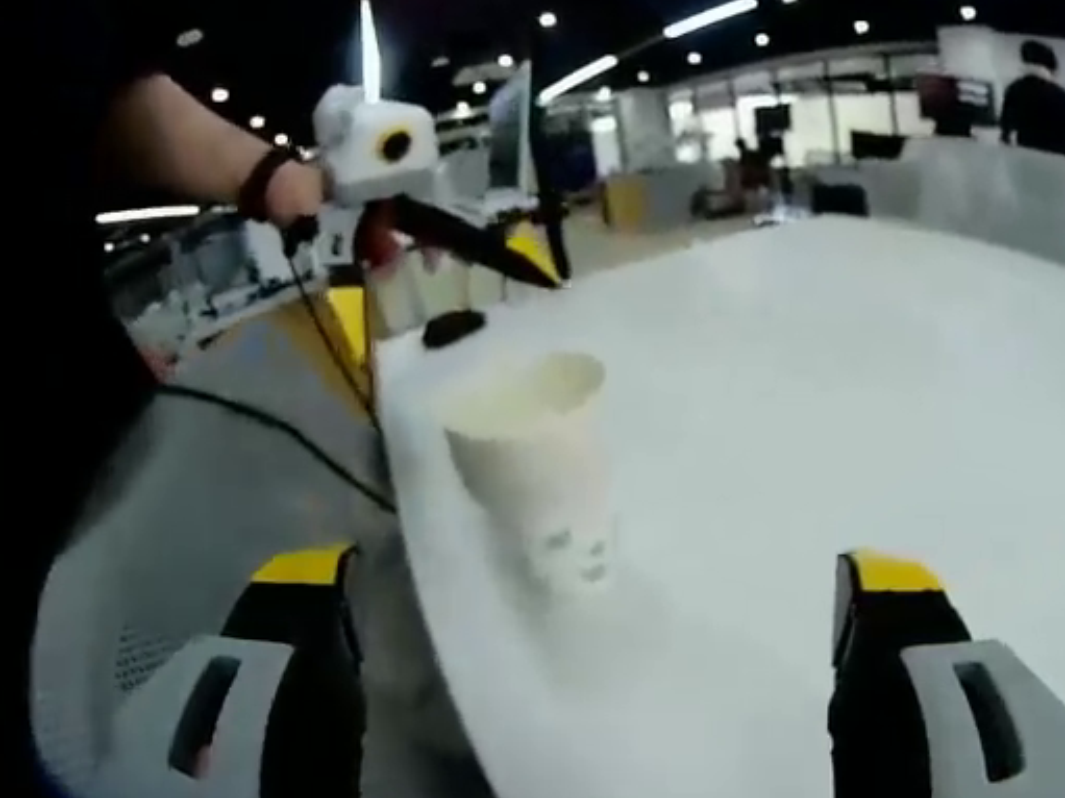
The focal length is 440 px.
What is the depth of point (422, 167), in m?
0.269
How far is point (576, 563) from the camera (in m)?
0.185
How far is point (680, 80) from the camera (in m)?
4.805
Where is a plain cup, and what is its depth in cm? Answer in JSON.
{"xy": [522, 436], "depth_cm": 14.5}
